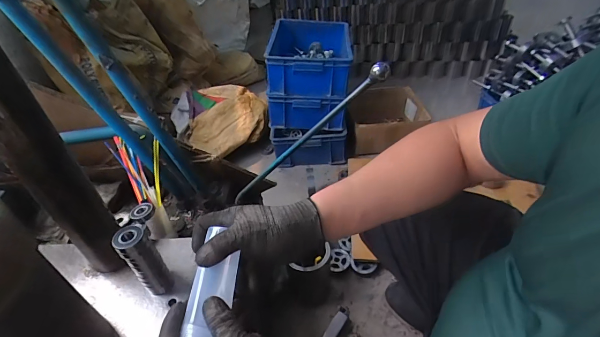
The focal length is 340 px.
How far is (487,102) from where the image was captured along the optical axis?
57.45 inches

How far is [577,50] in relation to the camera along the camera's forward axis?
1.182 m

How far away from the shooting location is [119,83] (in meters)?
0.537

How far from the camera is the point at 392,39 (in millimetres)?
1909

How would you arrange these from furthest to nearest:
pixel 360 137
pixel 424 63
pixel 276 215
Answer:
pixel 424 63 > pixel 360 137 > pixel 276 215

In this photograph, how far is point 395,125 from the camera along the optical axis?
4.355 ft

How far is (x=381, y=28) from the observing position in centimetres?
187.5

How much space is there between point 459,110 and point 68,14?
188.3 cm

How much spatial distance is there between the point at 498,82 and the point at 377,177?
4.295 ft

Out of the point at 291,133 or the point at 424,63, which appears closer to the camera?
the point at 291,133

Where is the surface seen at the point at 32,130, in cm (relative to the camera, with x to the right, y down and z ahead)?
(-31.4, -4.4, 39.9)

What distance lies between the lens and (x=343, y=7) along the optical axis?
1.797m

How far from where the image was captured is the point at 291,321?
86.5 cm

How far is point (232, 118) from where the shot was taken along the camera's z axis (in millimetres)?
1481

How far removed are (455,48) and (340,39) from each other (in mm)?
897

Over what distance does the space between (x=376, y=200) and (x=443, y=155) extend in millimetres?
104

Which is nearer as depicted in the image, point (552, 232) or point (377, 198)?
point (552, 232)

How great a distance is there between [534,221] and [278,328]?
69.4 centimetres

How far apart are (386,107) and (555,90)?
4.372 feet

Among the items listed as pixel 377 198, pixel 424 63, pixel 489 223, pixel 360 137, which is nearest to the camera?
pixel 377 198

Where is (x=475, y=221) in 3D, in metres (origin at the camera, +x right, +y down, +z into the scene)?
(0.297, 0.089, 0.572)

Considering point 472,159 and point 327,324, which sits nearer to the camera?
point 472,159

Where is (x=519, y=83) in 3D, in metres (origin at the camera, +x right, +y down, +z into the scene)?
(0.883, -0.341, 1.363)
